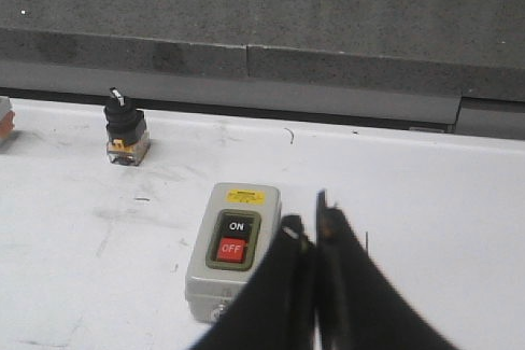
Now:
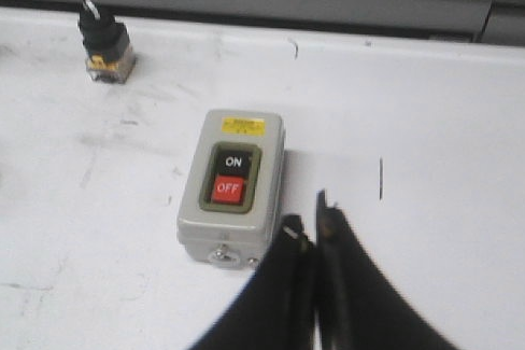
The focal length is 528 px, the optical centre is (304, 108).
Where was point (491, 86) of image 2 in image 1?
[465, 168]
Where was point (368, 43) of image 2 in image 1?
[355, 132]
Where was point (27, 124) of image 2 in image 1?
[50, 199]
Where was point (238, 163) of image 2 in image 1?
[240, 227]
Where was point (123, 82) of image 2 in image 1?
[137, 164]
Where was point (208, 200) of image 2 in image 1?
[213, 259]
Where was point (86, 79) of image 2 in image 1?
[105, 161]
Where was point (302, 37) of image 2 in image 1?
[297, 126]
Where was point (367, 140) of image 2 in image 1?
[355, 214]
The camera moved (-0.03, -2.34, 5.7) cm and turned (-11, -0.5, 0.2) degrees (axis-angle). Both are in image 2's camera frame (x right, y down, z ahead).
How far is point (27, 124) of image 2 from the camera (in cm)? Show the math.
Same point in image 1: (50, 199)
Lens distortion: small
Without the rotation = (50, 199) rotated by (11, 0.5, -0.2) degrees = (59, 97)
Shift in x = 59 - 27 = 32 px
Pixels from centre = 59 - 304 = -245 px
Depth = (focal length · move right - pixels from centre · move ahead) / shift = (528 · (-0.03) - (-245) · 5.7) / 32 = (-15.84 - (-1396.5)) / 32 = 1380.66 / 32 = 43.1 cm
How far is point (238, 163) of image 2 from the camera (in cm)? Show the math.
Same point in image 1: (240, 227)
Lens distortion: small
Without the rotation = (240, 227) rotated by (11, 0.5, -0.2) degrees = (246, 124)
Shift in y = 124 - 163 = -39 px
Pixels from centre = 124 - 108 = 16 px
Depth = (focal length · move down - pixels from centre · move ahead) / shift = (528 · (-2.34) - 16 · 5.7) / (-39) = (-1235.52 - 91.2) / (-39) = -1326.72 / (-39) = 34.0 cm
